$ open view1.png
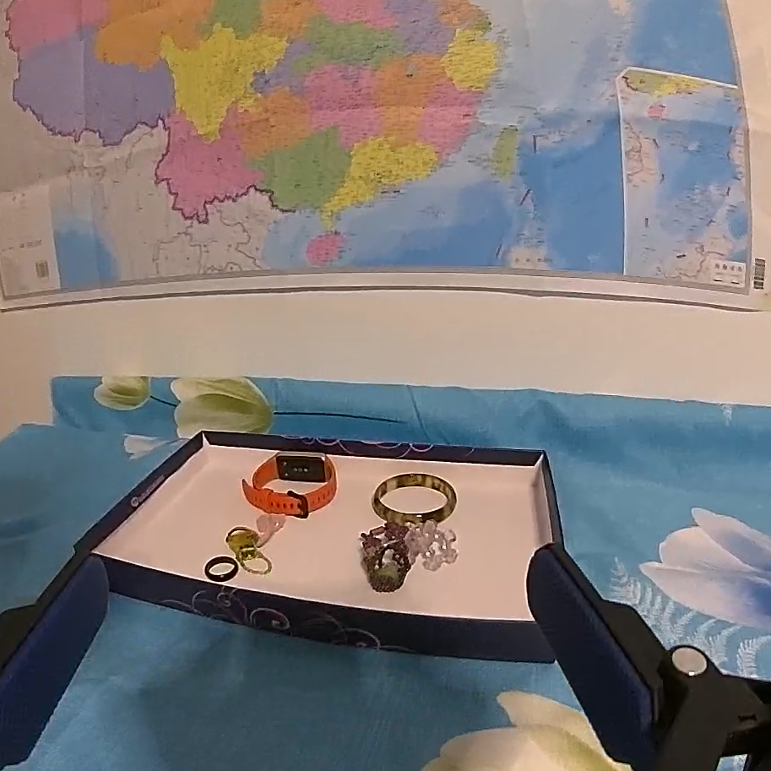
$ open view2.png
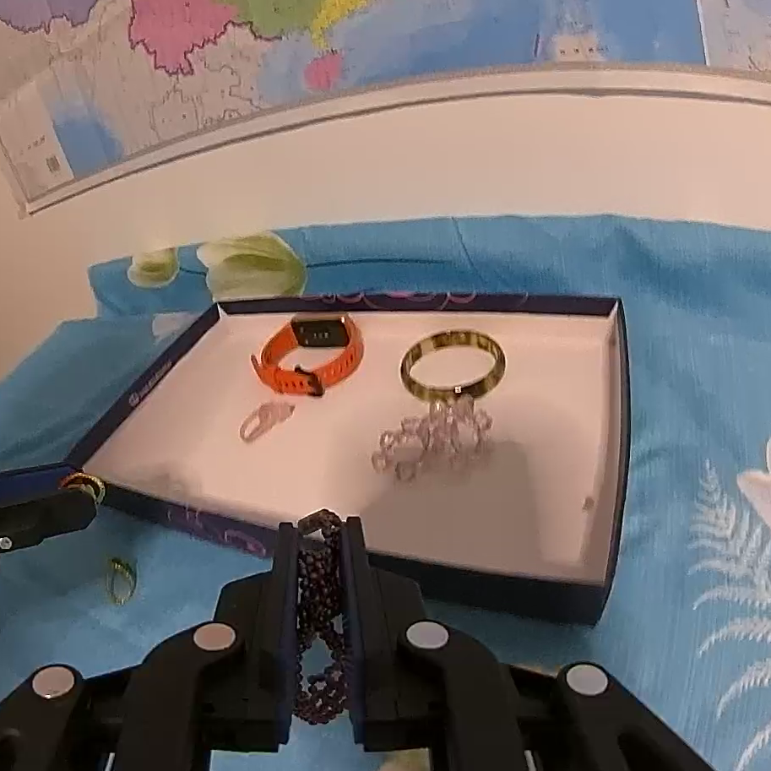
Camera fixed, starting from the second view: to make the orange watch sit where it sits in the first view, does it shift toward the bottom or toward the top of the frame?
toward the bottom
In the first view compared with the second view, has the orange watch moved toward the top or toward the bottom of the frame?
toward the bottom
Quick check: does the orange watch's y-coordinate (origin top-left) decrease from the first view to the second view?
yes
